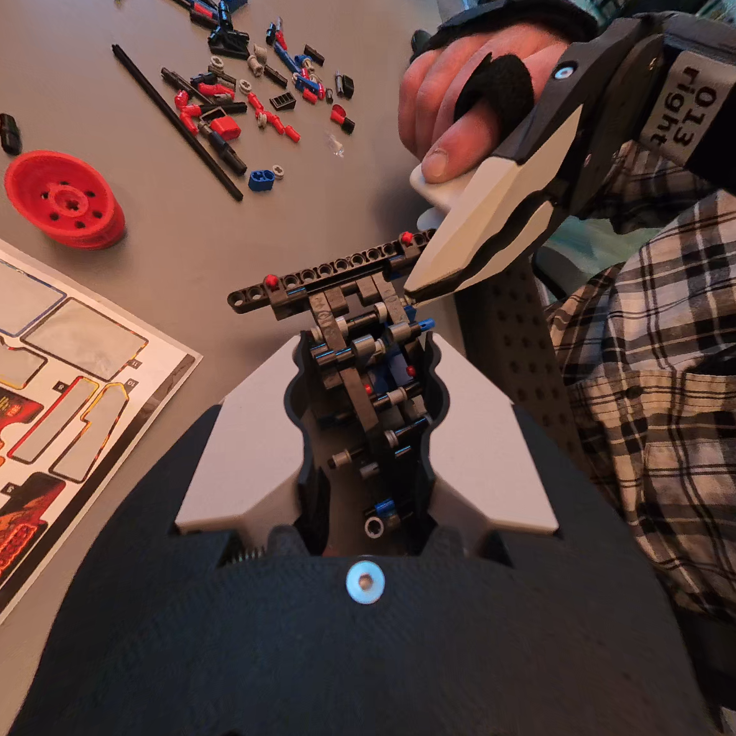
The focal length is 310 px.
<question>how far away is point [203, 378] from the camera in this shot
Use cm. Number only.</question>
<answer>14.6</answer>
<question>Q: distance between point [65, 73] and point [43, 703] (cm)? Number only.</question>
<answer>24.0</answer>
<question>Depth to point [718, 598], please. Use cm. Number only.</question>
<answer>23.4</answer>
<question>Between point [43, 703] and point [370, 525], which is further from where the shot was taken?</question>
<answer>point [370, 525]</answer>
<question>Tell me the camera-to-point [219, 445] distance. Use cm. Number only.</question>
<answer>7.8</answer>
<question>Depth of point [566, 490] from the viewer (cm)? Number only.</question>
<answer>6.8</answer>
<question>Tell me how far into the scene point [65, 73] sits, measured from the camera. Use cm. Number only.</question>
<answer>15.0</answer>
